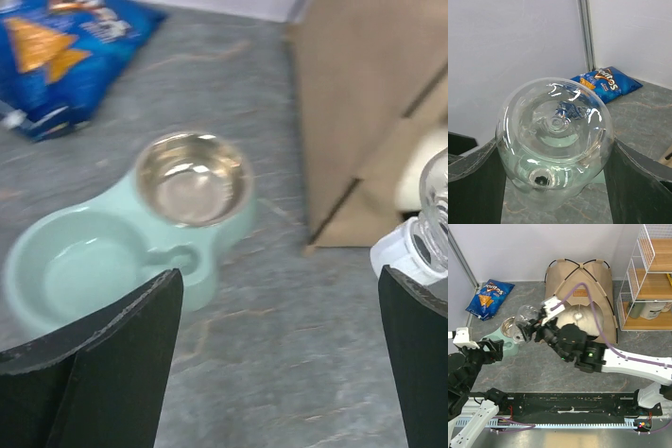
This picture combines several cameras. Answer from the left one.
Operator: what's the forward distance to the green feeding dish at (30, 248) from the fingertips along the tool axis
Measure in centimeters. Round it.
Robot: about 16cm
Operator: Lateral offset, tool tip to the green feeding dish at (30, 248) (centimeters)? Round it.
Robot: 25cm left
